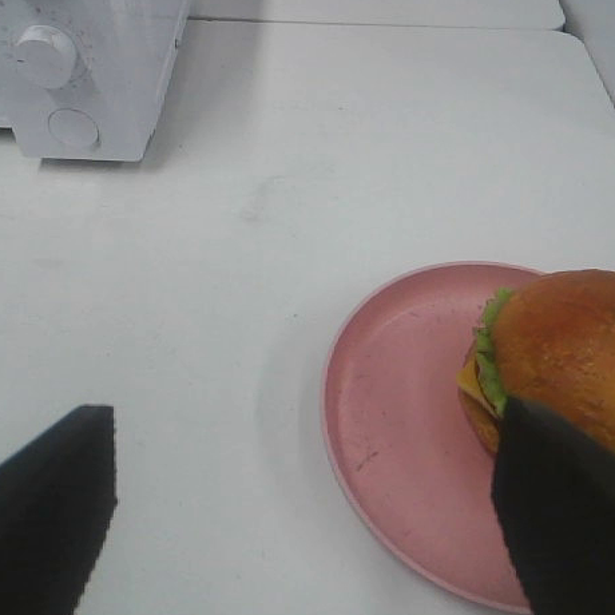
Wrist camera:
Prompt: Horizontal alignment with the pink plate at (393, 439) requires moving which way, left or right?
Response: right

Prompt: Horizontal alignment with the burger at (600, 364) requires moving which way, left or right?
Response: right

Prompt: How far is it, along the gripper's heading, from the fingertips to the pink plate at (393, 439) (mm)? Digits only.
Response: 224

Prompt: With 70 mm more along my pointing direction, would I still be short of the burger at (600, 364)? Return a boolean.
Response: True

